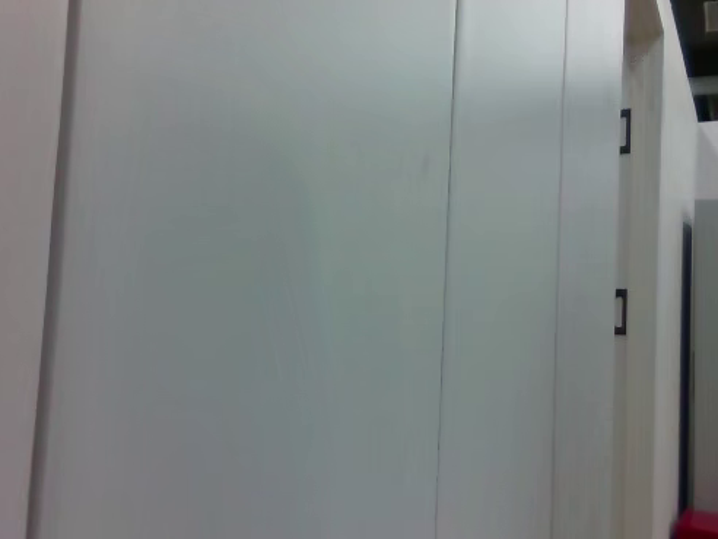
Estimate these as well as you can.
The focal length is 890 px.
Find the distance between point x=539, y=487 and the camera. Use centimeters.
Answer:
85.6
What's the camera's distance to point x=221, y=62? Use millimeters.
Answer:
359
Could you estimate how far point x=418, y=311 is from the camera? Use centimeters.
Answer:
56.1
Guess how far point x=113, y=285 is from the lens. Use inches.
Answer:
11.8
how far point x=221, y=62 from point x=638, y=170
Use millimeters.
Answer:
1789
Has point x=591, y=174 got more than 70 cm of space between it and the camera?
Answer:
yep
